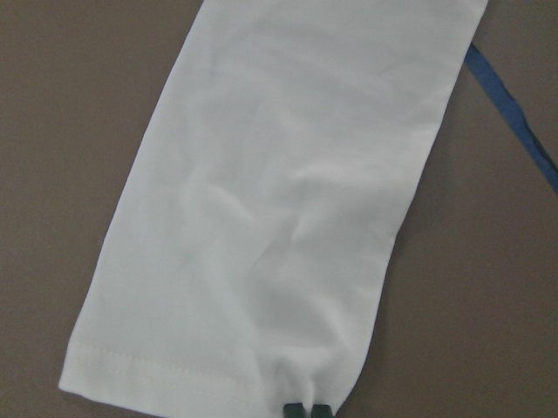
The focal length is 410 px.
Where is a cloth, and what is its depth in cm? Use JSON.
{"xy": [231, 305], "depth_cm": 17.0}
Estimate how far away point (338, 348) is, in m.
0.163
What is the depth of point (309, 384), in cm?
15.9
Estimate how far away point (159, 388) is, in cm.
16.5
